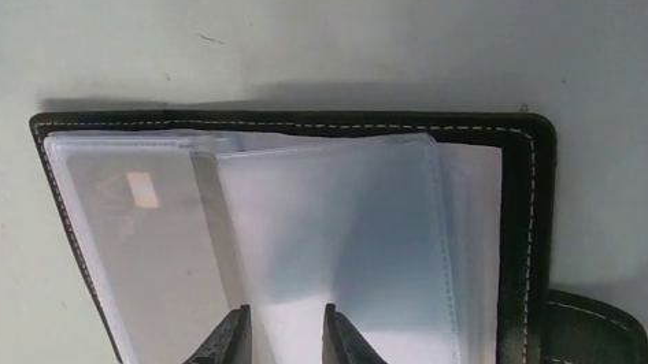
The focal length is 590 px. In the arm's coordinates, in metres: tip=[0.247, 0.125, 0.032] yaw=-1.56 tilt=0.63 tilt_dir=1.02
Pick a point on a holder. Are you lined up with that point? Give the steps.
Holder: pixel (532, 242)
Spot straight below the gripper: (312, 294)
Error right in the picture: about 0.050 m
Error up in the picture: about 0.030 m
Picture right, in the arm's axes = (cos(yaw), sin(yaw)) = (cos(-1.56), sin(-1.56)) = (0.011, -1.000)
Picture up, in the arm's axes = (-sin(yaw), cos(yaw)) = (1.000, 0.011)
Move = error right * picture right + error up * picture up = 0.050 * (0.011, -1.000) + 0.030 * (1.000, 0.011) = (0.031, -0.050) m
Target = tip + move = (0.247, 0.125) + (0.031, -0.050) = (0.278, 0.075) m
Distance to move = sqrt(0.031^2 + (-0.050)^2) = 0.059 m
Lined up (within 0.02 m)? 0.059 >= 0.02, so no
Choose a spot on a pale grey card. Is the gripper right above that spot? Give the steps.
Pale grey card: pixel (137, 236)
Spot straight below the gripper: (312, 294)
Error right in the picture: about -0.060 m
Error up in the picture: about 0.001 m
Picture right, in the arm's axes = (cos(yaw), sin(yaw)) = (cos(-1.56), sin(-1.56)) = (0.011, -1.000)
Picture up, in the arm's axes = (-sin(yaw), cos(yaw)) = (1.000, 0.011)
Move = error right * picture right + error up * picture up = -0.060 * (0.011, -1.000) + 0.001 * (1.000, 0.011) = (0.000, 0.060) m
Target = tip + move = (0.247, 0.125) + (0.000, 0.060) = (0.247, 0.185) m
Distance to move = sqrt(0.000^2 + 0.060^2) = 0.060 m
Lined up (within 0.02 m)? 0.060 >= 0.02, so no
